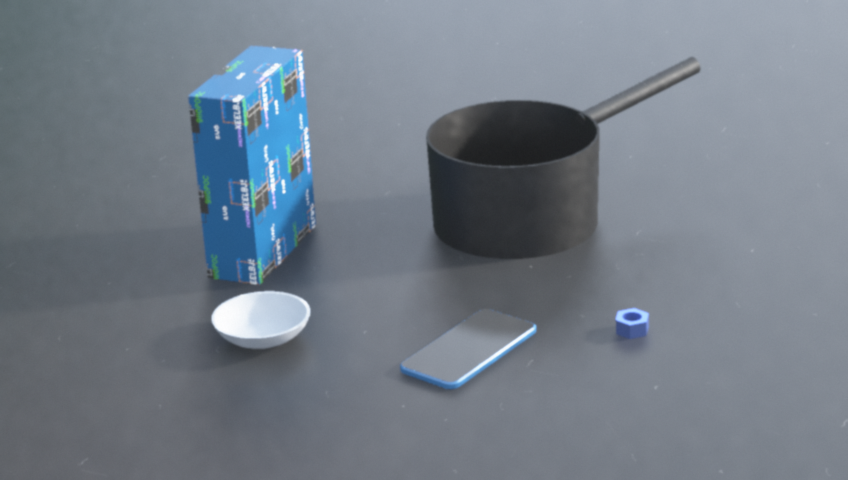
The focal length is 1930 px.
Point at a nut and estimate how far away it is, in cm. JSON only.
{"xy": [632, 323], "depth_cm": 200.2}
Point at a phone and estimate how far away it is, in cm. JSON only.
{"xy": [467, 348], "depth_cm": 198.9}
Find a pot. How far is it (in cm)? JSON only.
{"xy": [527, 193], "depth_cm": 215.0}
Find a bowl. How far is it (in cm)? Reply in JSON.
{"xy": [261, 319], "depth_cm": 207.4}
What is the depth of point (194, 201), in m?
2.371
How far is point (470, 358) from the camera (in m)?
1.970
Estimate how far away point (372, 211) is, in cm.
232.1
